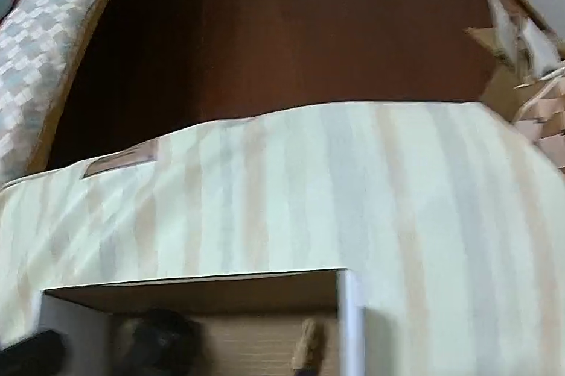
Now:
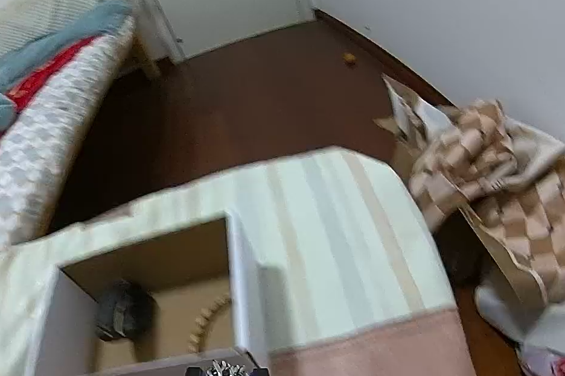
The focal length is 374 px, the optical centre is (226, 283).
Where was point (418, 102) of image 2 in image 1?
[524, 24]
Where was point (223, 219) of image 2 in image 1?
[333, 272]
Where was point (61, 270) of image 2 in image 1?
[49, 293]
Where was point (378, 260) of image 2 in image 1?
[529, 340]
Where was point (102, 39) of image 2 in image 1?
out of view
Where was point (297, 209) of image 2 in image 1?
[428, 211]
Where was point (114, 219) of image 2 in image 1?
[131, 162]
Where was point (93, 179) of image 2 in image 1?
[117, 56]
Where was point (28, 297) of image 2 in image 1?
[20, 273]
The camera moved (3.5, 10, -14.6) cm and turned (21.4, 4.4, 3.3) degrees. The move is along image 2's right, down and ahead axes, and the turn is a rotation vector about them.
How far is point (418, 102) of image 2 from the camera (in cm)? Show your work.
Same point in image 1: (524, 24)
Lens distortion: too large to triangulate
Depth ≈ 71.9 cm
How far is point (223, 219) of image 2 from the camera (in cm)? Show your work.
Same point in image 1: (333, 272)
Lens distortion: small
Corrected for the turn = (333, 272) rotated by (-21.4, -4.4, -3.3) degrees = (311, 410)
Disparity in y = 410 - 219 = 191 px
Pixels from centre = 410 - 283 = 127 px
Depth = (focal length · move down - pixels from centre · move ahead) / disparity = (374 · 10 - 127 · (-14.6)) / 191 = (3740 - (-1854.2)) / 191 = 5594.2 / 191 = 29.3 cm
